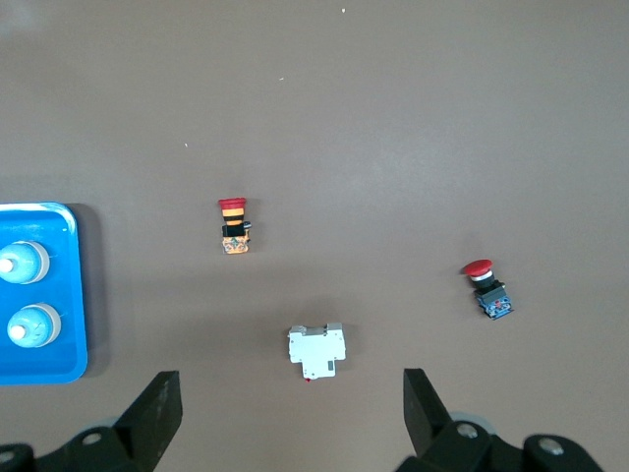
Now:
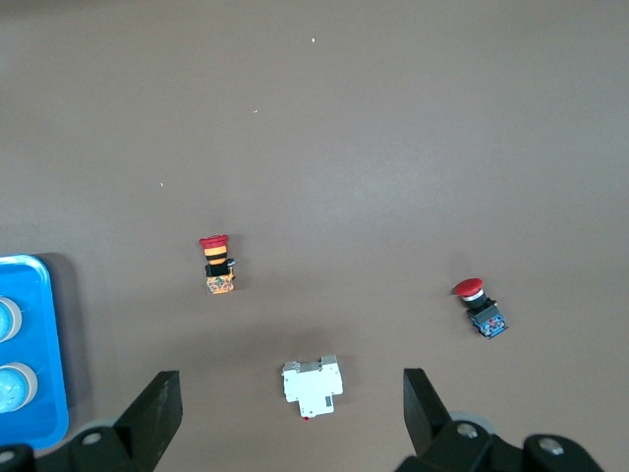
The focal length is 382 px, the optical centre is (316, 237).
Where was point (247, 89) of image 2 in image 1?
[274, 57]
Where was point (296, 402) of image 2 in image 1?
[299, 364]
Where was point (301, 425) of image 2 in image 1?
[302, 386]
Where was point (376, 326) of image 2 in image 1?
[383, 299]
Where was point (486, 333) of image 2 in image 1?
[491, 314]
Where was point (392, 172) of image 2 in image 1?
[411, 148]
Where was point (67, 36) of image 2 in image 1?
out of view
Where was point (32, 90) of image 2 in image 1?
[70, 46]
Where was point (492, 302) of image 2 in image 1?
[500, 284]
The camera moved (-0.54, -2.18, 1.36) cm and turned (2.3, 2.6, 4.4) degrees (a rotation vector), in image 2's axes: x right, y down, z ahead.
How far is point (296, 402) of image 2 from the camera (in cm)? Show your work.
Same point in image 1: (299, 364)
Lens distortion: small
Without the rotation = (299, 364) rotated by (-2.3, -2.6, -4.4) degrees = (292, 383)
Disparity in y = 383 − 402 = -19 px
Pixels from centre = 383 − 237 = 146 px
Depth = (focal length × move down − pixels from centre × move ahead) / disparity = (382 × (-2.18) − 146 × 1.36) / (-19) = (-832.76 − 198.56) / (-19) = -1031.32 / (-19) = 54.3 cm
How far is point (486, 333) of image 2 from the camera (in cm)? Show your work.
Same point in image 1: (491, 314)
Lens distortion: small
Without the rotation = (491, 314) rotated by (-2.3, -2.6, -4.4) degrees = (478, 315)
Disparity in y = 315 − 333 = -18 px
Pixels from centre = 315 − 237 = 78 px
Depth = (focal length × move down − pixels from centre × move ahead) / disparity = (382 × (-2.18) − 78 × 1.36) / (-18) = (-832.76 − 106.08) / (-18) = -938.84 / (-18) = 52.2 cm
